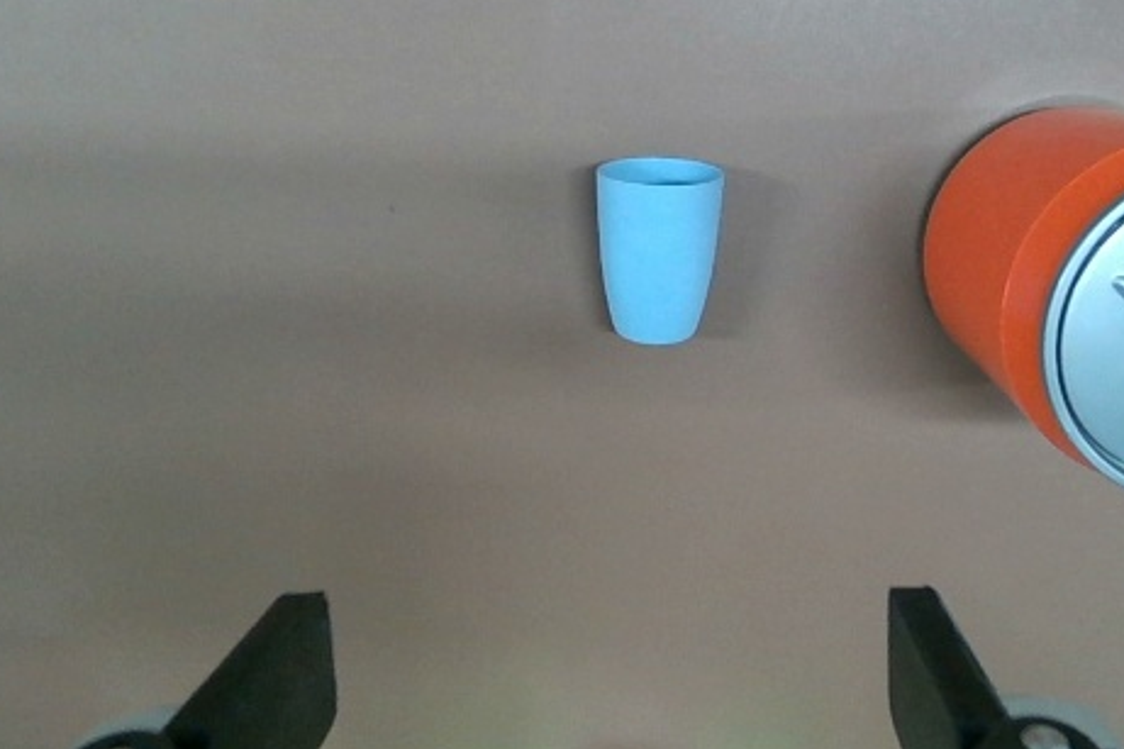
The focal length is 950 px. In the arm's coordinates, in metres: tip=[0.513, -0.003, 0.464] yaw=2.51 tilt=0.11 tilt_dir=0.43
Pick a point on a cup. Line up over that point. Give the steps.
Cup: at (661, 250)
Going straight down, the gripper lands at: (685, 217)
Gap right in the image: about -0.014 m
Gap up in the image: about -0.019 m
Image right, in the arm's axes = (cos(yaw), sin(yaw)) = (cos(2.51), sin(2.51)) = (-0.807, 0.590)
Image up, in the arm's axes = (-sin(yaw), cos(yaw)) = (-0.590, -0.807)
Move = gap right * image right + gap up * image up = -0.014 * (-0.807, 0.590) + (-0.019) * (-0.590, -0.807) = (0.023, 0.007) m
Goal = tip + move = (0.513, -0.003) + (0.023, 0.007) = (0.536, 0.004) m
Length of the move = sqrt(0.023^2 + 0.007^2) = 0.024 m
Lined up before moving (within 0.02 m)? 0.024 >= 0.02, so no
